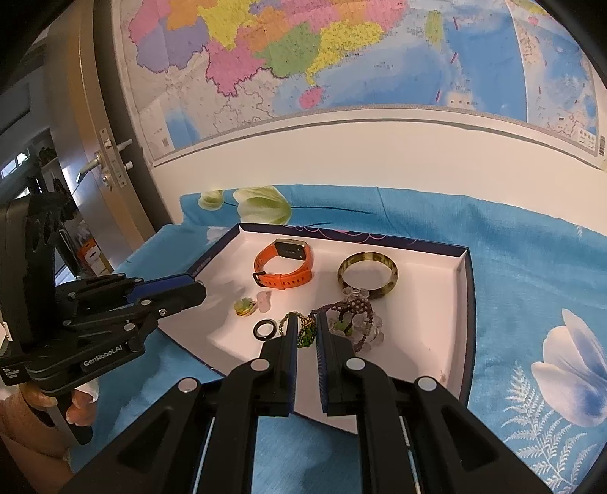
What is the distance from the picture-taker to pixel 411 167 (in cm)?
25.3

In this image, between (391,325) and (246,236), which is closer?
(391,325)

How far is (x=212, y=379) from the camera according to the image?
17.7 centimetres

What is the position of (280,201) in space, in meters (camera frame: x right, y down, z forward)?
(-0.039, -0.097, 0.363)

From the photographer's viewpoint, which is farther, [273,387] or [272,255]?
[272,255]

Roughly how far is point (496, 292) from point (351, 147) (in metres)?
0.24

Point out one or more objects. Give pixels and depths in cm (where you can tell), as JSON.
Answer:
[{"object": "mottled olive bangle", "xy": [367, 275]}, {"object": "blue floral cloth", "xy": [531, 285]}, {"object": "metal handle", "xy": [99, 160]}, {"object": "black ring", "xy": [264, 327]}, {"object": "green beaded bracelet", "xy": [303, 323]}, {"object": "orange watch", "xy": [285, 266], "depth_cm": 27.1}]

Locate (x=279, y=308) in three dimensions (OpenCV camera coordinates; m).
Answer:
(-0.025, 0.045, 0.225)

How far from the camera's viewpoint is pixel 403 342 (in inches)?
6.64

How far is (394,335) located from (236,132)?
1.224ft

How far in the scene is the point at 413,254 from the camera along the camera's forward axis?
22.3 cm

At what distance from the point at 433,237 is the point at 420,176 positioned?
0.08 m

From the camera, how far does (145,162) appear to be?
51.5 cm

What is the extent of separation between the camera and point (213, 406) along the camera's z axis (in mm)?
61

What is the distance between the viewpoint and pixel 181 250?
36.6 cm

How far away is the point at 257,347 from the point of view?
0.643ft

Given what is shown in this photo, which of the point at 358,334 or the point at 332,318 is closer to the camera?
the point at 358,334

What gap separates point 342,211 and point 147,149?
565 millimetres
